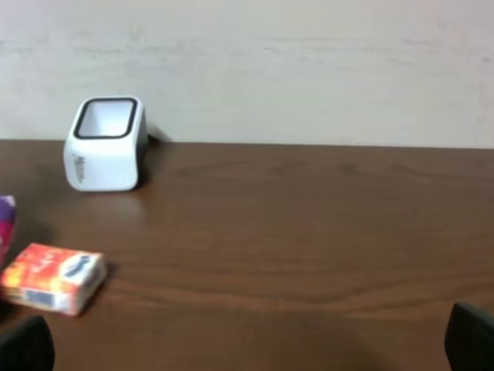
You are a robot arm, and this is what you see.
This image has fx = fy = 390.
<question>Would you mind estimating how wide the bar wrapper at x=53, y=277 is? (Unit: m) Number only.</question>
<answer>0.054</answer>
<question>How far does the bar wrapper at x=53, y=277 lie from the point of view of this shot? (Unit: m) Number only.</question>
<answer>0.312</answer>
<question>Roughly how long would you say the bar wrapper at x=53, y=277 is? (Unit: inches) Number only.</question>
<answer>3.0</answer>
